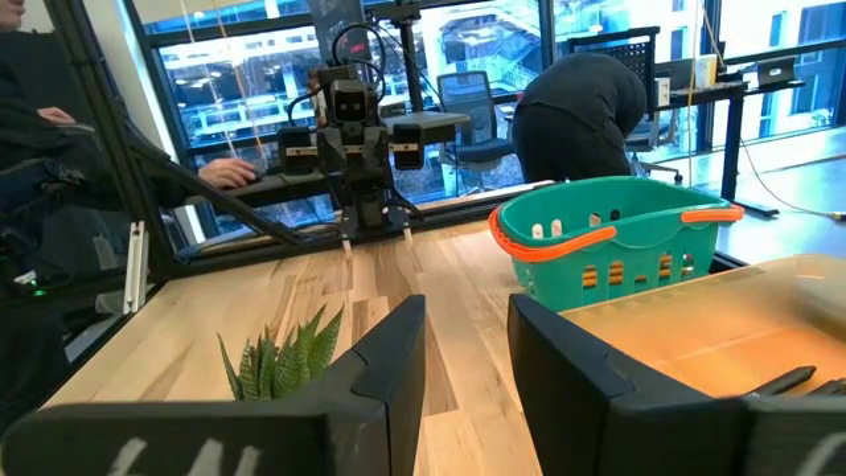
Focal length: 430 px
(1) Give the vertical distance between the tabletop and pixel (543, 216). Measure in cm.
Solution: 6.8 centimeters
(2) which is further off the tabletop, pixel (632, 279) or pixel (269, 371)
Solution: pixel (269, 371)
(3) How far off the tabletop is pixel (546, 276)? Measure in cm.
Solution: 6.5 centimeters
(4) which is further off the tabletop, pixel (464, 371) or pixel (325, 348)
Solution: pixel (325, 348)
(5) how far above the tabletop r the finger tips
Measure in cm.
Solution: 19.8 centimeters
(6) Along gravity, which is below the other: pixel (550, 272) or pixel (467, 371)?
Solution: pixel (467, 371)
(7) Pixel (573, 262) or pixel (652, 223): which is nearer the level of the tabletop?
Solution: pixel (573, 262)
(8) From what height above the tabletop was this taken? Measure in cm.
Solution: 25.5 centimeters
